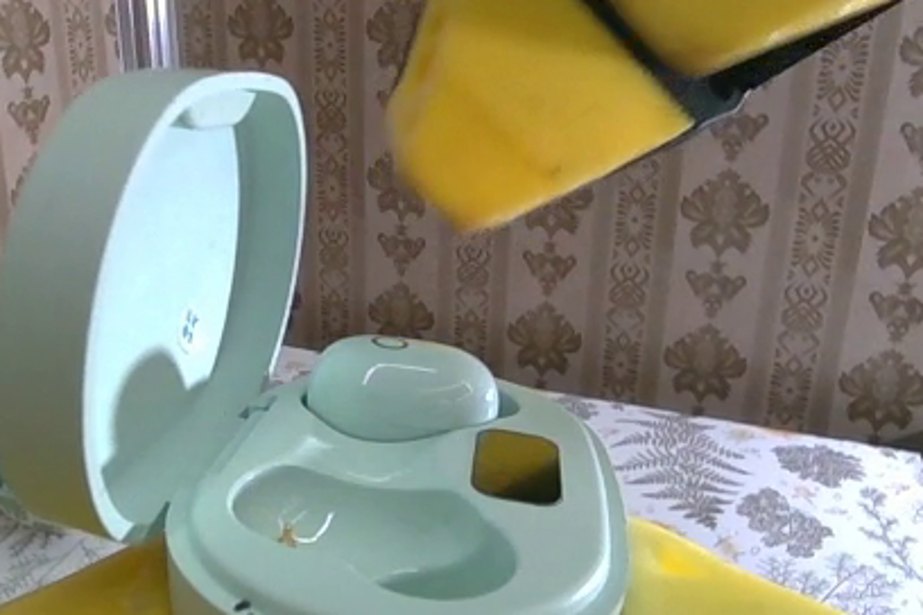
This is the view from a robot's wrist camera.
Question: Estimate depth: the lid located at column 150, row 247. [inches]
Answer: The camera is 3.2 inches from the lid located at column 150, row 247.

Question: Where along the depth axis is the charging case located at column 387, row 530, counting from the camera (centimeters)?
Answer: Its depth is about 7.6 centimeters.

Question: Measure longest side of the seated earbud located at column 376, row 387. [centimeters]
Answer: Estimated 2.0 centimeters.

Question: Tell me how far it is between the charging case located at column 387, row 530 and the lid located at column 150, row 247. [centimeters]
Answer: That's roughly 3.3 centimeters.

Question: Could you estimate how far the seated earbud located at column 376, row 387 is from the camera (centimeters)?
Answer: It's 9.4 centimeters away.

